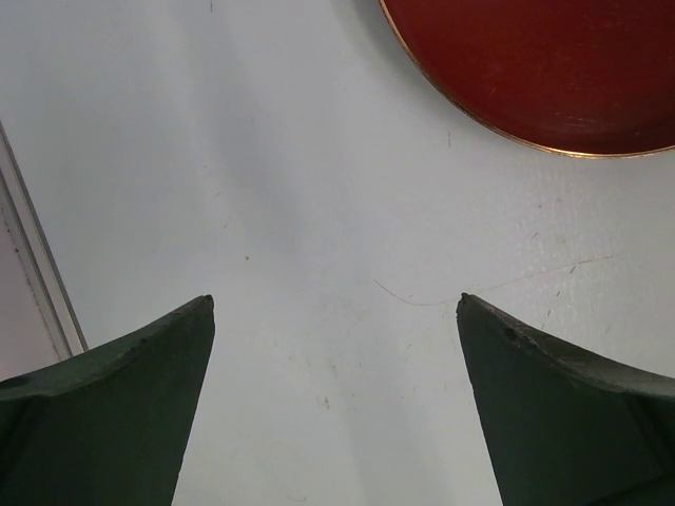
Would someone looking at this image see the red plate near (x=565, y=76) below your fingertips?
no
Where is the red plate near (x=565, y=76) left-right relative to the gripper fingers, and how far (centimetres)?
right 14.5 cm
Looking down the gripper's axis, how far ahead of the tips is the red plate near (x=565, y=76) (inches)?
6.7 in
